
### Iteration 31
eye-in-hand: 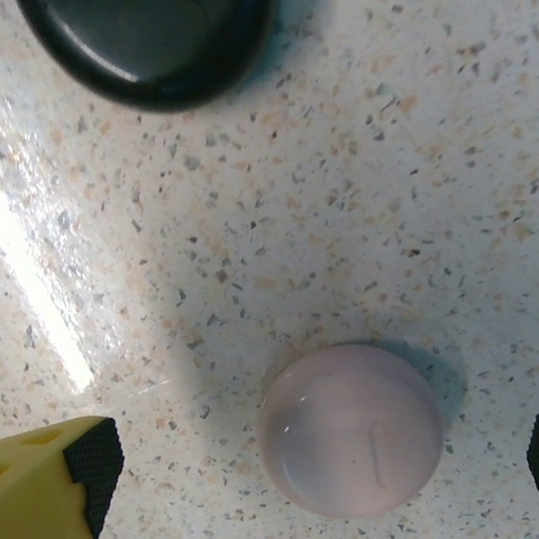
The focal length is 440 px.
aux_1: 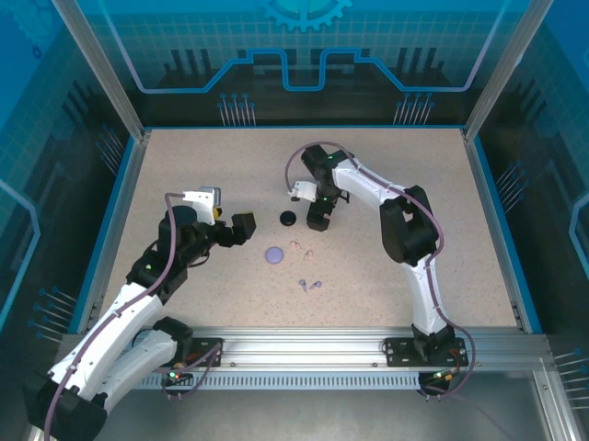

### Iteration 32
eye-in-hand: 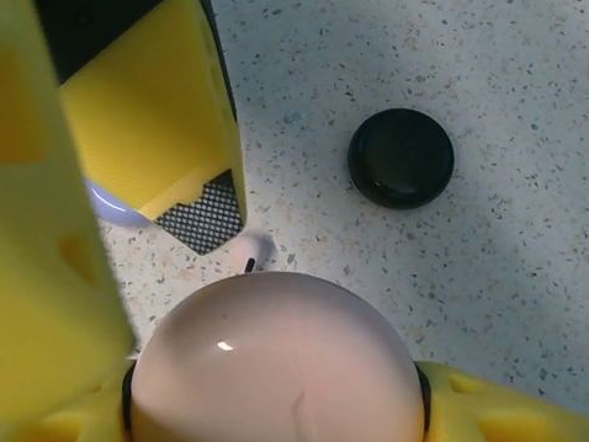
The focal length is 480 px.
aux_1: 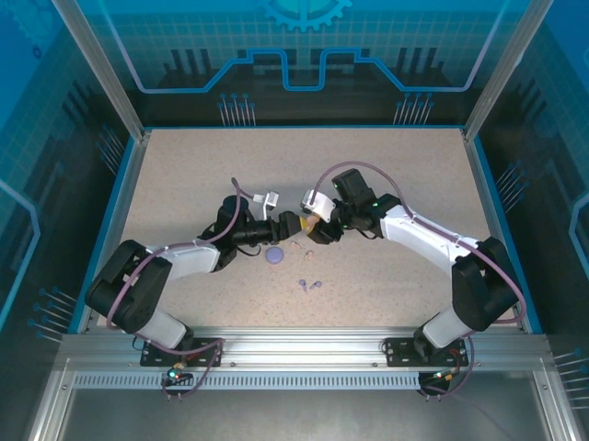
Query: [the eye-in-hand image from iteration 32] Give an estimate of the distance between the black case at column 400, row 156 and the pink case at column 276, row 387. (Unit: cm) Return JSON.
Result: {"estimate_cm": 17.1}
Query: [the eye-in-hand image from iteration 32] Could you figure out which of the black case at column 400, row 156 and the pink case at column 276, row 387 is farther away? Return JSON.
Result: {"estimate": "black case"}
